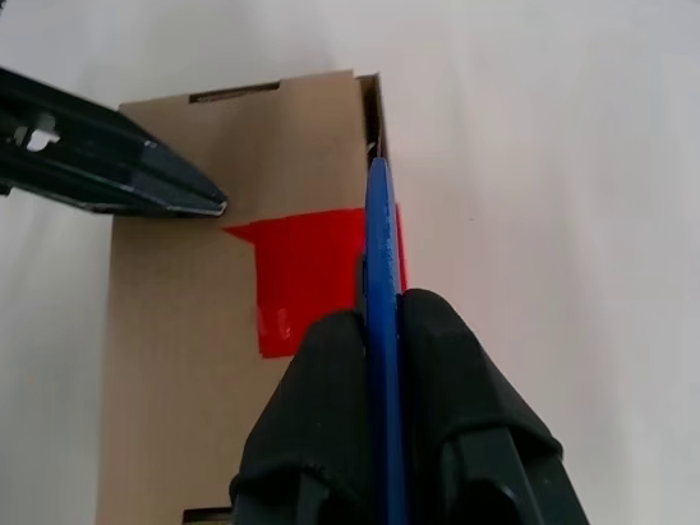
camera-to-blue cutter @ column 381, row 267 distance (cm): 8.8
dist the blue cutter @ column 381, row 267 to the surface at column 337, row 113 (cm): 8.6
the surface at column 116, row 114 camera range (cm): 14.0
the surface at column 238, row 353 / the surface at column 570, row 242 distance (cm): 15.1
real distance the surface at column 469, row 46 to the surface at column 116, row 114 (cm): 17.7
the surface at column 422, row 383 distance from lens (cm): 6.6
the surface at column 238, row 353 z-depth (cm): 13.7
greater camera distance (the surface at column 401, row 335, the surface at column 469, row 46): surface at column 469, row 46
